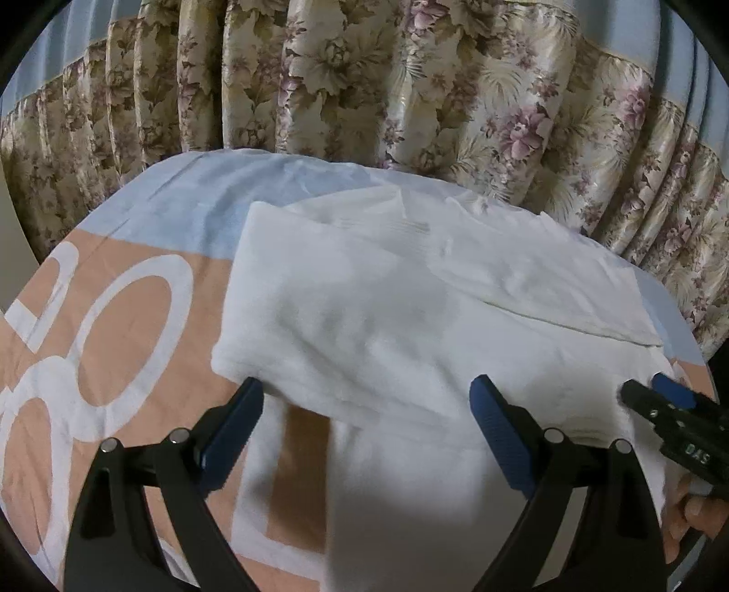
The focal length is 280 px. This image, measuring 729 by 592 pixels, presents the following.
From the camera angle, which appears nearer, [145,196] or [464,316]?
[464,316]

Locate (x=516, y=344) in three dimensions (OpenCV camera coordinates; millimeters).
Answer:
(106, 32, 174)

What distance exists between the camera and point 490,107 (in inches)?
16.85

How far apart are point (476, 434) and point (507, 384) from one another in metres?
0.042

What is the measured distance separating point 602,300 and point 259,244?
0.348 m

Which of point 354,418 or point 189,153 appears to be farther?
point 189,153

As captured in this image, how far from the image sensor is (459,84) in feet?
1.383

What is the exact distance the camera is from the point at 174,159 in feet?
1.024

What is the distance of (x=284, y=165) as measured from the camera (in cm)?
31.9

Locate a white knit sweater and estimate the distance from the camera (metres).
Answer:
(387, 310), 0.166 metres

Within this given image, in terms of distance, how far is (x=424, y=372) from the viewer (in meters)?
0.146

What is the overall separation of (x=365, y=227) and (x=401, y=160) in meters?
0.363

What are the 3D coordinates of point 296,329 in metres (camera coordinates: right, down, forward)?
(-0.035, 0.015, 0.140)

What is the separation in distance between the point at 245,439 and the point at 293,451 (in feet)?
0.113

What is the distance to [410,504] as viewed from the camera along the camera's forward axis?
10.1cm

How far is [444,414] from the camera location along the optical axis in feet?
0.434

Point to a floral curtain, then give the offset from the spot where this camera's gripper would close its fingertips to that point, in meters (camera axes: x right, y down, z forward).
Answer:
(365, 78), offset (0.001, -0.500, 0.326)

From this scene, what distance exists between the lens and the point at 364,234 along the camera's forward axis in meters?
0.230

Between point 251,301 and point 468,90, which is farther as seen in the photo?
point 468,90
